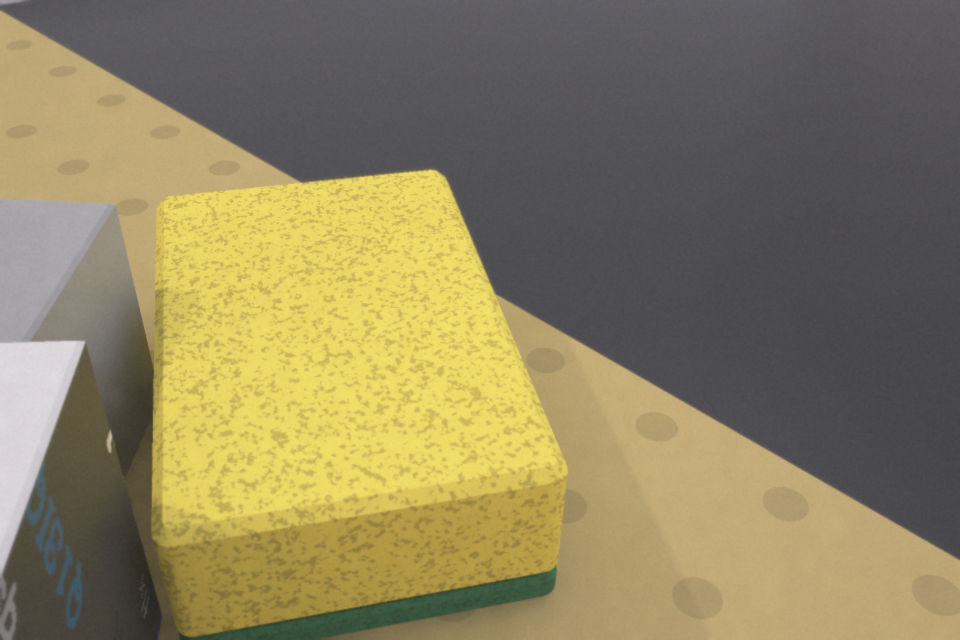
est. distance the spot at pixel column 247, row 334 to the sponge at column 340, row 415 (inches) = 1.2
depth at the spot at pixel column 165, row 600 (inches) = 7.2
real distance the spot at pixel column 691, row 428 to the spot at pixel column 419, row 579 (inches) = 3.0
the sponge at column 340, row 415 depth value (inches) = 6.9
the spot at pixel column 419, row 579 observed depth (inches) = 6.8
straight-line distance the spot at pixel column 407, row 228 to the spot at pixel column 383, row 135 (inches) = 83.1
depth reading for the spot at pixel column 407, row 228 (inches) = 8.7
depth at the spot at pixel column 691, row 428 (inches) = 8.7
